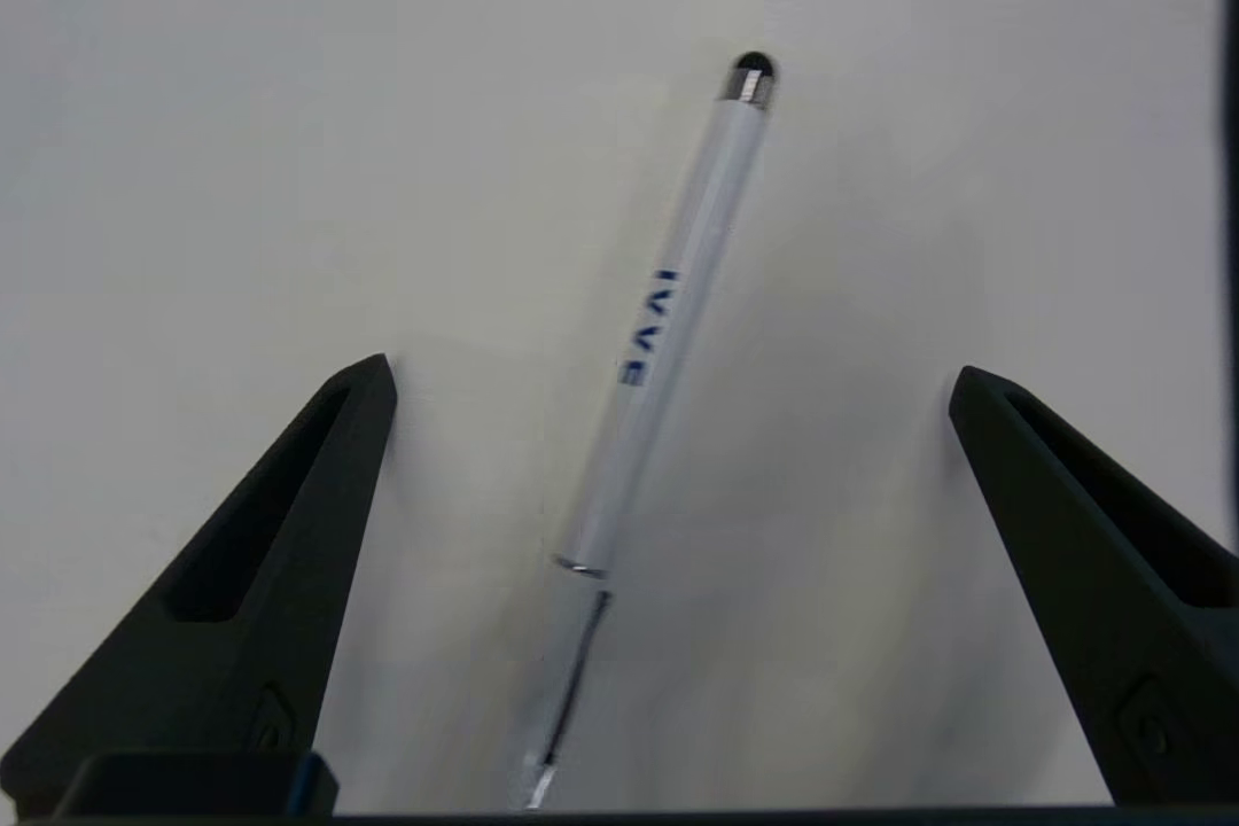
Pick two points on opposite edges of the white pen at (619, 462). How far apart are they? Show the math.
Physical size ≈ 12.1 cm
Edges: (518, 774), (754, 51)
Size in pixels = √((754 − 518)² + (774 − 51)²) = 761 px
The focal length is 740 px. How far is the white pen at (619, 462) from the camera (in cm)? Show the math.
Depth = focal length × physical size / size in pixels = 740 × 12.1 / 761 = 11.8 cm
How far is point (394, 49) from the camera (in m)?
0.114
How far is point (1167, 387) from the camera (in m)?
0.123
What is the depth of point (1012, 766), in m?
0.121
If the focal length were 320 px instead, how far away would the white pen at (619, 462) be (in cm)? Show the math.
Depth = focal length × physical size / size in pixels = 320 × 12.1 / 761 = 5.1 cm
